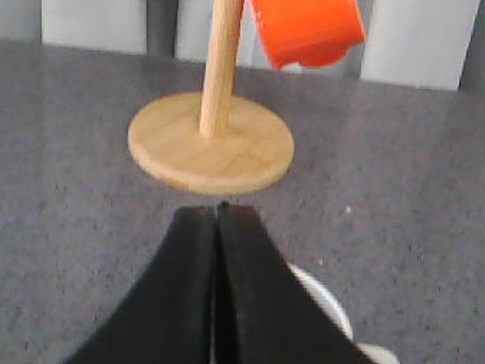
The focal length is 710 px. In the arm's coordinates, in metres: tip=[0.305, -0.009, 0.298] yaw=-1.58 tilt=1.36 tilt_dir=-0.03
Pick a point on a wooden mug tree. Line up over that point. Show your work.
Wooden mug tree: pixel (209, 143)
Going straight down, the gripper lands: below the picture
Error right in the picture: about 0.014 m
Error up in the picture: about 0.356 m
Picture right, in the arm's axes = (cos(yaw), sin(yaw)) = (cos(-1.58), sin(-1.58)) = (-0.009, -1.000)
Picture up, in the arm's axes = (-sin(yaw), cos(yaw)) = (1.000, -0.009)
Move = error right * picture right + error up * picture up = 0.014 * (-0.009, -1.000) + 0.356 * (1.000, -0.009) = (0.356, -0.017) m
Target = tip + move = (0.305, -0.009) + (0.356, -0.017) = (0.661, -0.026) m
Length of the move = sqrt(0.356^2 + (-0.017)^2) = 0.356 m
Lined up before moving (within 0.02 m)? 0.356 >= 0.02, so no
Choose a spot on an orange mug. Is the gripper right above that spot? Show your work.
Orange mug: pixel (305, 6)
Going straight down, the gripper lands: below the picture
Error right in the picture: about 0.069 m
Error up in the picture: about 0.346 m
Picture right, in the arm's axes = (cos(yaw), sin(yaw)) = (cos(-1.58), sin(-1.58)) = (-0.009, -1.000)
Picture up, in the arm's axes = (-sin(yaw), cos(yaw)) = (1.000, -0.009)
Move = error right * picture right + error up * picture up = 0.069 * (-0.009, -1.000) + 0.346 * (1.000, -0.009) = (0.345, -0.072) m
Target = tip + move = (0.305, -0.009) + (0.345, -0.072) = (0.650, -0.081) m
Length of the move = sqrt(0.345^2 + (-0.072)^2) = 0.352 m
Lined up (within 0.02 m)? 0.352 >= 0.02, so no
